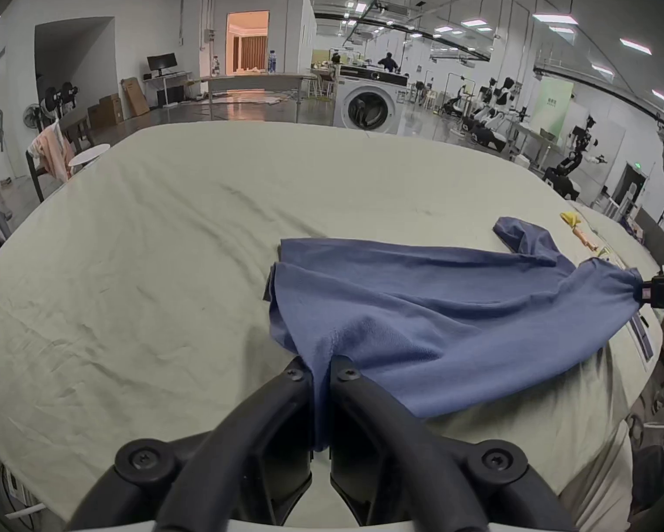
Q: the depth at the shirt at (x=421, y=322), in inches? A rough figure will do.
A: 10 in
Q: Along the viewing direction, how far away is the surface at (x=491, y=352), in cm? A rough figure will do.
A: 18 cm
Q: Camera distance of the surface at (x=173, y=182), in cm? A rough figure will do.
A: 43 cm
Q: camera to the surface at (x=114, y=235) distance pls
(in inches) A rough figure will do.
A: 12 in
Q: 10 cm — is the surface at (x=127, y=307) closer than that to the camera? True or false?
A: False
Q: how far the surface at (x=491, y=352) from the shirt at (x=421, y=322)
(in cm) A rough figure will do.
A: 8 cm
